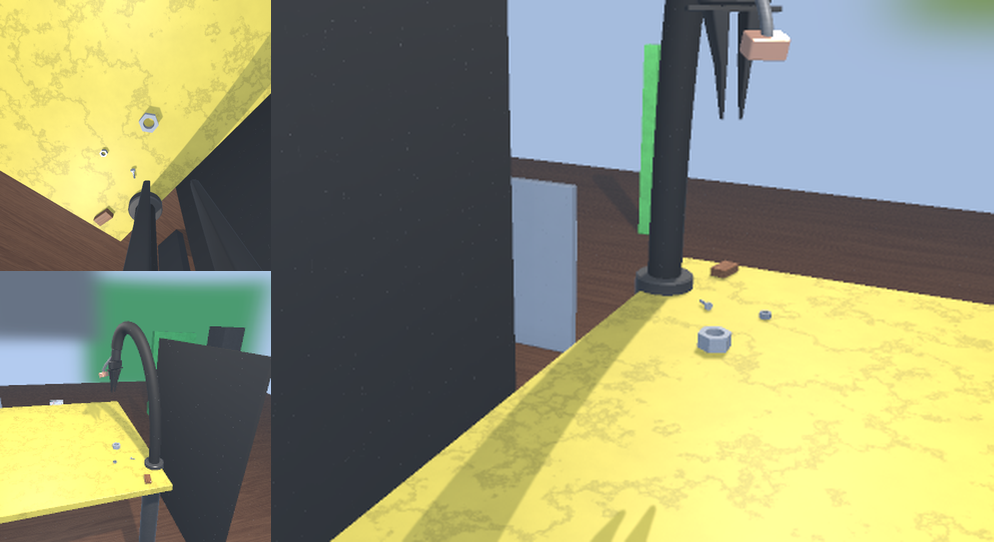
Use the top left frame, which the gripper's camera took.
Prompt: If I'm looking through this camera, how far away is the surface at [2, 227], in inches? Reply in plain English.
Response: The distance between the lens and the surface at [2, 227] is 64.8in.

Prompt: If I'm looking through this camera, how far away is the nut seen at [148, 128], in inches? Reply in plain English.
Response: The distance between the lens and the nut seen at [148, 128] is 14.3in.

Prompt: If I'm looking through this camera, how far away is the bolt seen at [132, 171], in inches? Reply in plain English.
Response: The distance between the lens and the bolt seen at [132, 171] is 15.9in.

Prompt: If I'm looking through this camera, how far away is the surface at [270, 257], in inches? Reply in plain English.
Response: The distance between the lens and the surface at [270, 257] is 16.8in.

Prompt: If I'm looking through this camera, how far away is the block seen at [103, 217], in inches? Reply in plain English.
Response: The distance between the lens and the block seen at [103, 217] is 17.8in.

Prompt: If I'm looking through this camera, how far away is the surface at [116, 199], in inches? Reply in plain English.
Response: The distance between the lens and the surface at [116, 199] is 17.6in.

